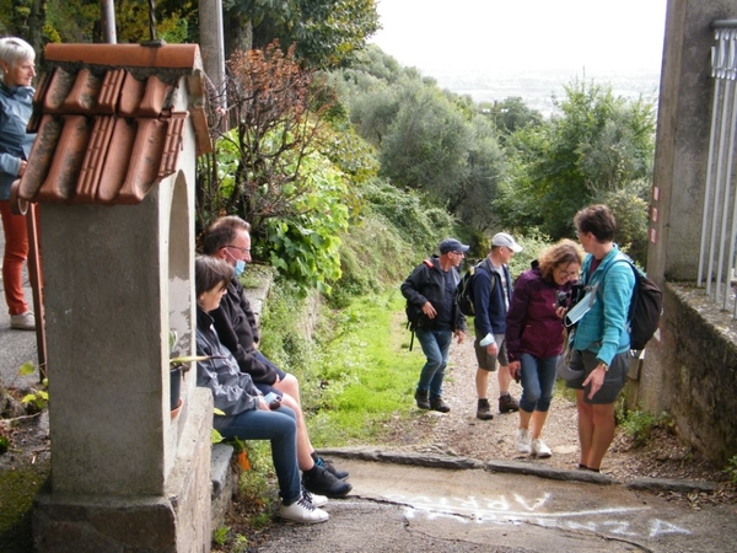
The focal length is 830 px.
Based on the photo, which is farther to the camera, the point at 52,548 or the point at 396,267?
the point at 396,267

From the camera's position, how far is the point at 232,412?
14.1 ft

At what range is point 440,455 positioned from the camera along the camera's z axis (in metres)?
6.20

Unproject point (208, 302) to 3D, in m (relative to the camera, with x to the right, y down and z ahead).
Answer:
(-0.83, 0.14, 4.29)

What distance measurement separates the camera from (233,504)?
4500 mm

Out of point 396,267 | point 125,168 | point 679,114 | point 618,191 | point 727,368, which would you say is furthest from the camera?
point 618,191

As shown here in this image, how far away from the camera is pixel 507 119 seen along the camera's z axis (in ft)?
155

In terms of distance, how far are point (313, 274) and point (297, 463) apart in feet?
16.5

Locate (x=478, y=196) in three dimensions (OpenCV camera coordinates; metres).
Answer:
(4.20, -3.07, 31.61)

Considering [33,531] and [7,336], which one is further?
[7,336]

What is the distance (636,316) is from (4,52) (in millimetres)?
4424

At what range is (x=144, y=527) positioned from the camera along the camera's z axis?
2.98 m

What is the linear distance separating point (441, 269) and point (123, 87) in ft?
16.3

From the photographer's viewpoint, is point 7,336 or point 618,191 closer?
point 7,336

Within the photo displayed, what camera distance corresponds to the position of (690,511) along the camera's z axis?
4.80m

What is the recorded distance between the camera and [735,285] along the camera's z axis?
21.3 feet

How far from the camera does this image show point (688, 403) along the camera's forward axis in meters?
6.04

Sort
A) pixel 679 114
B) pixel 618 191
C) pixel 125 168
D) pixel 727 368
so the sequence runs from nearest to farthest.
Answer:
pixel 125 168 → pixel 727 368 → pixel 679 114 → pixel 618 191

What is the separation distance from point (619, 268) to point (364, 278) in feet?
31.2

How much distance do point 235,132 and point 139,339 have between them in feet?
20.8

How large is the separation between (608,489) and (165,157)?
384 centimetres

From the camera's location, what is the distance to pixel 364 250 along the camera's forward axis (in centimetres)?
1622

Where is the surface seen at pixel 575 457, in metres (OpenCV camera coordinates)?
(1.67, 1.46, 6.68)
